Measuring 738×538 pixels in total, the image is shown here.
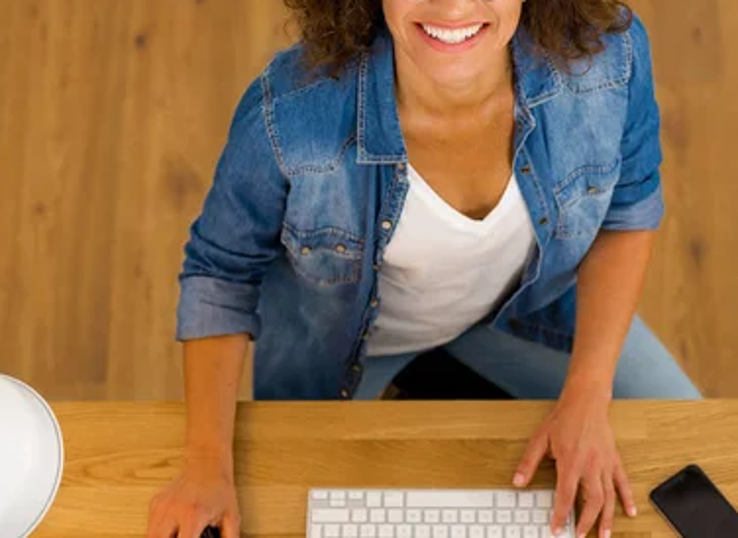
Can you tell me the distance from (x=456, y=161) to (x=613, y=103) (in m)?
0.21

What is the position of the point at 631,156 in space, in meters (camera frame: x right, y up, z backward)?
(0.34, 0.15, -1.66)

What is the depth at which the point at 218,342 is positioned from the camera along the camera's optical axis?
1.60 m

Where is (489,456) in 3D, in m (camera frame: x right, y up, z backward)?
(0.14, -0.22, -1.53)

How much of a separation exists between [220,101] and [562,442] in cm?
152

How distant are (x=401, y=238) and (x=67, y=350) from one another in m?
1.23

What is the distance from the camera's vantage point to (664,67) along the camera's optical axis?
2.75 m

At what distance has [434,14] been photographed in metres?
1.37

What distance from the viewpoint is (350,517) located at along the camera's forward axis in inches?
58.5

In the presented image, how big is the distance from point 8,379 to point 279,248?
0.64 m

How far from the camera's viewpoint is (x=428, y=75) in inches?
59.0

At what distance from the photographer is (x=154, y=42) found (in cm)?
285

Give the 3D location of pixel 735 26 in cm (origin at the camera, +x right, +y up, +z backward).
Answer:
(80, 53, -277)

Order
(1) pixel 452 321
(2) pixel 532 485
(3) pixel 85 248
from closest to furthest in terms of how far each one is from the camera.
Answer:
(2) pixel 532 485
(1) pixel 452 321
(3) pixel 85 248

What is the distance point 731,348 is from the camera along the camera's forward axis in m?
2.55

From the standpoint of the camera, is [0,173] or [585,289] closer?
[585,289]

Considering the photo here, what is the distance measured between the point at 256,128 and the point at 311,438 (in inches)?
14.8

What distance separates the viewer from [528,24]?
5.02ft

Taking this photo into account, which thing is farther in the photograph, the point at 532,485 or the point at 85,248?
the point at 85,248

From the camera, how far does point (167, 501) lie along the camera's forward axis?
149cm

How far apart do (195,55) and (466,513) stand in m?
1.62

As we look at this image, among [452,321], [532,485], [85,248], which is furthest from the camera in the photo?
[85,248]

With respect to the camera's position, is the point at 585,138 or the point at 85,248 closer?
the point at 585,138
